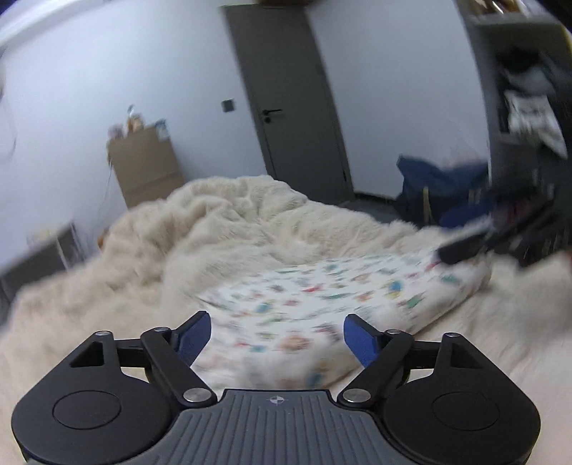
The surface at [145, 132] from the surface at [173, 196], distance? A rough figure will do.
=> approx 3 feet
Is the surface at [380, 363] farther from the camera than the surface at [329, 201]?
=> Nope
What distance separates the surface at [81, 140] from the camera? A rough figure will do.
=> I'd say 5 feet.
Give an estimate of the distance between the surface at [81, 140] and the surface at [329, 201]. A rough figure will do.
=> Looks like 7 feet.
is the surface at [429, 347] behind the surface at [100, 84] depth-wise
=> Nope
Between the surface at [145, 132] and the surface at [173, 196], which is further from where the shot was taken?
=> The more distant is the surface at [145, 132].
